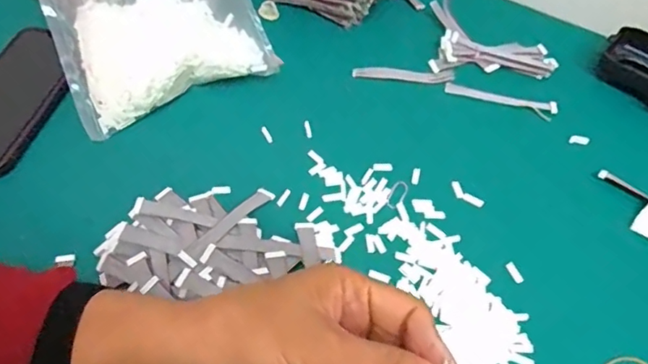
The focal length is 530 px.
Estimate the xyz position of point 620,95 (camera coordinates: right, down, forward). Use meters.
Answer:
(0.237, -0.070, 0.461)

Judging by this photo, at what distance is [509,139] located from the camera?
439 millimetres

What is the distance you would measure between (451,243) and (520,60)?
7.93 inches

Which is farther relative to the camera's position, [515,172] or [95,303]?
[515,172]

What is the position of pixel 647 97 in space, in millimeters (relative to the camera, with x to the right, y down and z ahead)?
(253, -67, 454)

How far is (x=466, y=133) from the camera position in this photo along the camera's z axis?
44.0 centimetres

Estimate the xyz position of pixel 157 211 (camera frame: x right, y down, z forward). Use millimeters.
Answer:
(-114, 20, 349)

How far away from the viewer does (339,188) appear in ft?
1.318

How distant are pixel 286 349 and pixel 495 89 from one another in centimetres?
33.9

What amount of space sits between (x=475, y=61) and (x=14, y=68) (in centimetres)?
57.6

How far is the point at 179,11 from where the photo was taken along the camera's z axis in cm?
44.8

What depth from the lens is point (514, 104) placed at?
46.4cm

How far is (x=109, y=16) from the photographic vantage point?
0.429m

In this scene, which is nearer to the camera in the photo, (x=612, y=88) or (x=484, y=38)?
(x=612, y=88)

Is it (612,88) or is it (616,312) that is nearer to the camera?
(616,312)

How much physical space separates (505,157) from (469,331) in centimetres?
15.0

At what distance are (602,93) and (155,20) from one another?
377 millimetres

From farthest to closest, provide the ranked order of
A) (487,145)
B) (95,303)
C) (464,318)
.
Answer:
(487,145), (464,318), (95,303)

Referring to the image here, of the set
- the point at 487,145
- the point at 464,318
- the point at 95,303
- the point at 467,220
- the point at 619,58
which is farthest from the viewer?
the point at 619,58

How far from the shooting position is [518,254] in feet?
1.250

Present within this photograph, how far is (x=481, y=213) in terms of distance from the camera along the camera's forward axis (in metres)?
0.399

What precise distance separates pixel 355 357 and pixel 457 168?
9.43 inches

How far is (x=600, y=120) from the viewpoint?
1.475 ft
